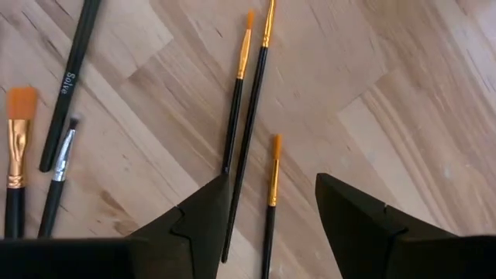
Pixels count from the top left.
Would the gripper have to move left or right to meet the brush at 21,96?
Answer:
left
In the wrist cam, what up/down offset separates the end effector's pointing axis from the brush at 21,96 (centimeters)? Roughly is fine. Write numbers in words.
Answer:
up by three centimetres
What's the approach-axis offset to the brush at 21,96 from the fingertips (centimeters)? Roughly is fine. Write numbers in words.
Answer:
four centimetres
